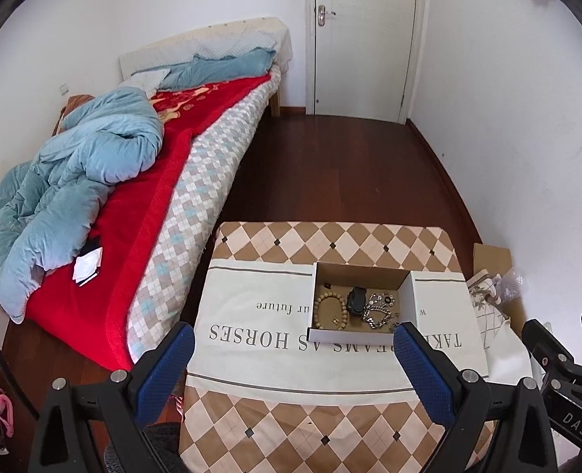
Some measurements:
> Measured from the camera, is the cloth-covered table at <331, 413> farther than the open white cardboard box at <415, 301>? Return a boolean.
false
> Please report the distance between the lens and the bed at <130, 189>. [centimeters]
Estimated at 62.0 cm.
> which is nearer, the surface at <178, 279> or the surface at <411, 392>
I'd say the surface at <411, 392>.
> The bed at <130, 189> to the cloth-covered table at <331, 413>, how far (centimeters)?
That's roughly 75.7 cm.
